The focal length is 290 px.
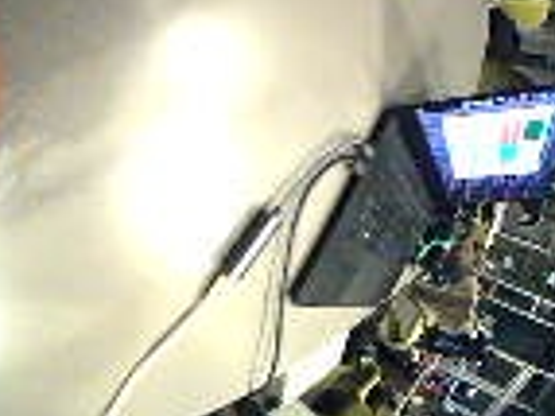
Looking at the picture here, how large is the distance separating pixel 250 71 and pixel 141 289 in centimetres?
17.3

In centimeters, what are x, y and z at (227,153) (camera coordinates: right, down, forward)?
(-3.6, -3.8, 20.2)

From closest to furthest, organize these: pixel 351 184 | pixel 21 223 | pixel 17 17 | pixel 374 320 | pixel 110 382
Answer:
pixel 17 17, pixel 21 223, pixel 110 382, pixel 351 184, pixel 374 320

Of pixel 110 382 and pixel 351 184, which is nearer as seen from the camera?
pixel 110 382

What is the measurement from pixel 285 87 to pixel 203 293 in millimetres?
182

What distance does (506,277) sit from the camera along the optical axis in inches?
195.58

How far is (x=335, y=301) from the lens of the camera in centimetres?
39.7

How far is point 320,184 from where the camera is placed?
0.29m

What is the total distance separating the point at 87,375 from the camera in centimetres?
18.5

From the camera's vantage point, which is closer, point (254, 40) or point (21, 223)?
point (21, 223)

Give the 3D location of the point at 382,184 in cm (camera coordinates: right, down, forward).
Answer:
(13.3, -2.7, 35.7)

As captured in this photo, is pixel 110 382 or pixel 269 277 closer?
pixel 110 382

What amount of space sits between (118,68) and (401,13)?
1.084 ft

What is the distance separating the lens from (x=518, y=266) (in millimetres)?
4829

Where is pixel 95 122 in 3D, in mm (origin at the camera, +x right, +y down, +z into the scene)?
(-98, -43, 134)

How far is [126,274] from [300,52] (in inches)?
8.31

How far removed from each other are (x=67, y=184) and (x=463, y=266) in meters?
1.46

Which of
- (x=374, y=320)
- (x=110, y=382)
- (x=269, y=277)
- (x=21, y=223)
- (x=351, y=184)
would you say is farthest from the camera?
(x=374, y=320)

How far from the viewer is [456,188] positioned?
1.606 feet

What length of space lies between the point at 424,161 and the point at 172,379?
43.6cm

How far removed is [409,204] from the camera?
18.20 inches

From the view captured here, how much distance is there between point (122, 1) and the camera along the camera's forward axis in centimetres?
11.5

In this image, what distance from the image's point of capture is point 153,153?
0.539ft
